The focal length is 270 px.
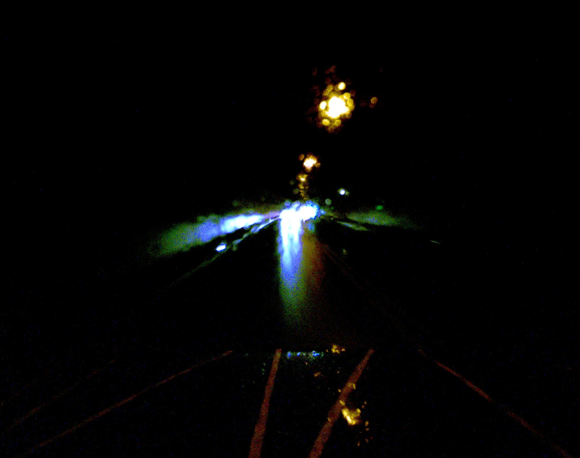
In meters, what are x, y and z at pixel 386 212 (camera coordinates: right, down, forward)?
(6.47, -1.11, 18.57)

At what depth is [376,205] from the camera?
20.7 metres

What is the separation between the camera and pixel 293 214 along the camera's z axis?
43010mm

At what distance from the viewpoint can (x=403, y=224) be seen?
51.9 ft

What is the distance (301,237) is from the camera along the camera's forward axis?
51.4 feet

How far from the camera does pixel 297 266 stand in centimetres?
813

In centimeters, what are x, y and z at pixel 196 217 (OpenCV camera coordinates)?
(-392, -49, 1138)

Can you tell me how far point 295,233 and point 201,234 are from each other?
8096 mm

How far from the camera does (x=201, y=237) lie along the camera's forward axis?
11.4 meters

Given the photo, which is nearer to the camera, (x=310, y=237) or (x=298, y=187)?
(x=310, y=237)

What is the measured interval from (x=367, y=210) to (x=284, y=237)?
10149 mm

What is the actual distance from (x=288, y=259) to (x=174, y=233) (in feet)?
12.7

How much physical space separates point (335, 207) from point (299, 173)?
16449 millimetres

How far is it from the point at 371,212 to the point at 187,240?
1588cm

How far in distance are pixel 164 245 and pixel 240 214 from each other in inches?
533

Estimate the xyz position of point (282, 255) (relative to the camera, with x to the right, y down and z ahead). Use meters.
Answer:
(-0.29, 0.96, 9.99)

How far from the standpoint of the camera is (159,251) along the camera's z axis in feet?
25.2

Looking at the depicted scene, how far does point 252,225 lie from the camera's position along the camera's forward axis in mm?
24714

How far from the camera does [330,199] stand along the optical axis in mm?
48757
